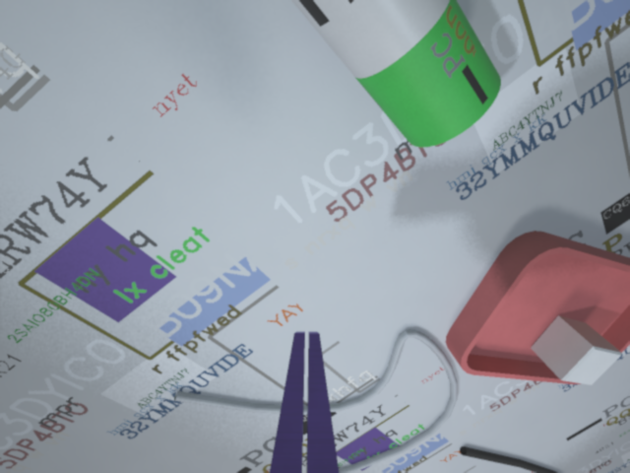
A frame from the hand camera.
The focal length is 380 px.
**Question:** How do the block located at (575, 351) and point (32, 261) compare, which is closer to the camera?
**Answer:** point (32, 261)

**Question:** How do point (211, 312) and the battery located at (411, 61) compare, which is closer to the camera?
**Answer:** the battery located at (411, 61)

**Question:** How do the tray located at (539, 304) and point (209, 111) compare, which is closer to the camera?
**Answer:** point (209, 111)

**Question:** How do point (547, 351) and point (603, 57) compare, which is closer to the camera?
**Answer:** point (603, 57)

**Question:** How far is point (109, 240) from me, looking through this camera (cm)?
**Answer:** ~14cm

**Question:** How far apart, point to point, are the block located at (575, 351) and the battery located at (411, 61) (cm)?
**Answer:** ~19cm

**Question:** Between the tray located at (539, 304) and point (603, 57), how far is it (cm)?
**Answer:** ~12cm

